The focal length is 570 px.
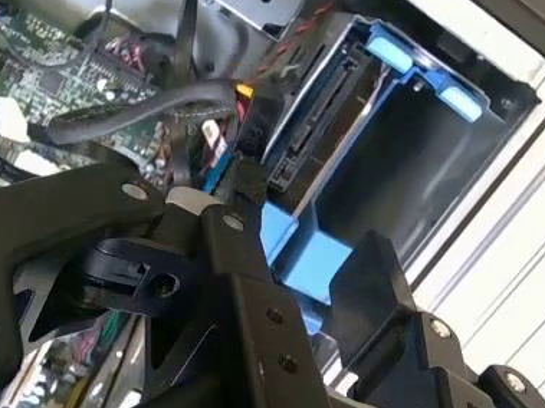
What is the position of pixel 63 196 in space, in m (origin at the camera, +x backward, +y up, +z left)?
(-0.097, 0.001, 0.035)

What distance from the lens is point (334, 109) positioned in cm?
20.9

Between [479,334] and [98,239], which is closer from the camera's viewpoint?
[98,239]

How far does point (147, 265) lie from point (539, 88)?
0.147 metres

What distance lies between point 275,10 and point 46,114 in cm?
16.3

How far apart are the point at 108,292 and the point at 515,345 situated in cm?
39.5

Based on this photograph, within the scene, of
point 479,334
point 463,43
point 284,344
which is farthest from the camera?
point 479,334

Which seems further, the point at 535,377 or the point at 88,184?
the point at 535,377

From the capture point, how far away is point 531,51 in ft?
0.605

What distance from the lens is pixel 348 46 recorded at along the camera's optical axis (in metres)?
0.202

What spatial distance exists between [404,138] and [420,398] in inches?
8.06

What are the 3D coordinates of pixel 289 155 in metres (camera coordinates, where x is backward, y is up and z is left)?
(-0.214, 0.018, -0.007)

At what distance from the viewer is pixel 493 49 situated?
18.4cm

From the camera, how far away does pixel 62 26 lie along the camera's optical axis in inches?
12.91

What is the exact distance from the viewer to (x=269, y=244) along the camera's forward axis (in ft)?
0.720

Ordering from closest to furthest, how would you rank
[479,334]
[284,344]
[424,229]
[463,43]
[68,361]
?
[284,344] → [463,43] → [424,229] → [68,361] → [479,334]

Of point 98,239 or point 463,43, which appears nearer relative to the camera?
point 98,239

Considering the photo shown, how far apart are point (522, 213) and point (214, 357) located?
0.351 m

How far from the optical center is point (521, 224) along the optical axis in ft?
1.282

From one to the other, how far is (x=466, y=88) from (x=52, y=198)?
0.156 meters

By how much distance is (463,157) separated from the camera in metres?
0.234

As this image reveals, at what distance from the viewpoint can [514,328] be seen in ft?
1.370

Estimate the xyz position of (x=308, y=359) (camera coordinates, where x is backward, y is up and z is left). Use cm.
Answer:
(-8.3, -2.3, -0.5)
